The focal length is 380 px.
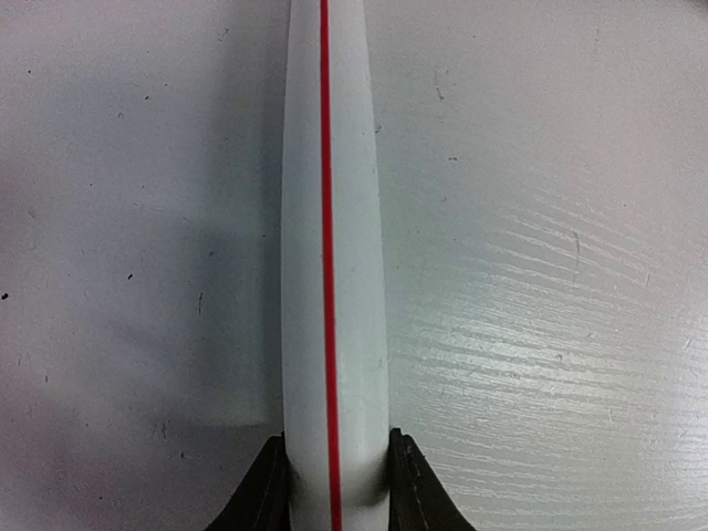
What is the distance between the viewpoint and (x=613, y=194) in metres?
0.107

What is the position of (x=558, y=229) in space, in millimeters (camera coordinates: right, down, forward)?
(67, -9, 106)

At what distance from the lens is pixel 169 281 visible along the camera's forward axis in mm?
109

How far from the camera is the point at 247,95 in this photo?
0.121 metres

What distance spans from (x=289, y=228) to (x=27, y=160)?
5.23 inches

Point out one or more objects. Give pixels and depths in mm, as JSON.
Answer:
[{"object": "low rail", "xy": [332, 221], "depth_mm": 100}]

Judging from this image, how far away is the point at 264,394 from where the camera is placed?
0.101 metres

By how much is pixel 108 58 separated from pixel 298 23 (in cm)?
9.0

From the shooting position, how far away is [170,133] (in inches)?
4.70

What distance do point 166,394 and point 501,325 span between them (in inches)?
4.03

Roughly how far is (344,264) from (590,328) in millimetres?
79

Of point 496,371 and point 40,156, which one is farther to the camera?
point 40,156

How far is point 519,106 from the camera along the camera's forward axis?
4.54 inches

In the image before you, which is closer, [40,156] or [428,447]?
[428,447]

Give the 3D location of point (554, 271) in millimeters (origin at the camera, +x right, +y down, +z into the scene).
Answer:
(64, 4, 103)

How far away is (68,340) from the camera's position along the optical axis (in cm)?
10.6

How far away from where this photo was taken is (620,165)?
0.358ft
